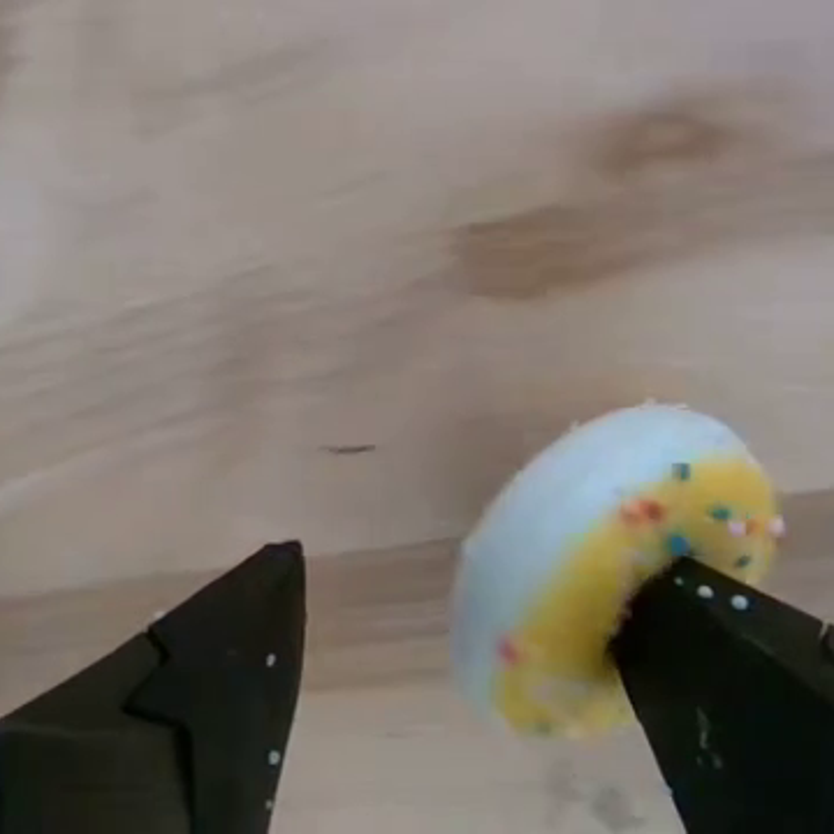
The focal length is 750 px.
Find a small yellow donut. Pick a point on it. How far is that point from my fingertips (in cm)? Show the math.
Where the fingertips would meet: at (450, 555), depth ≈ 11.0 cm
Small yellow donut: at (640, 494), depth ≈ 9.2 cm
Ahead = object depth − fingertip depth = 9.2 − 11.0 = -1.8 cm
Right of the fingertips ≈ 2.2 cm
Down from the fingertips ≈ -1.1 cm
Distance = √(ahead² + right² + down²) = √((-1.8)² + 2.2² + (-1.1)²) = 3.0 cm
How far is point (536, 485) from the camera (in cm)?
9.6
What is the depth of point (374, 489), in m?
0.121
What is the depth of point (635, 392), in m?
0.112
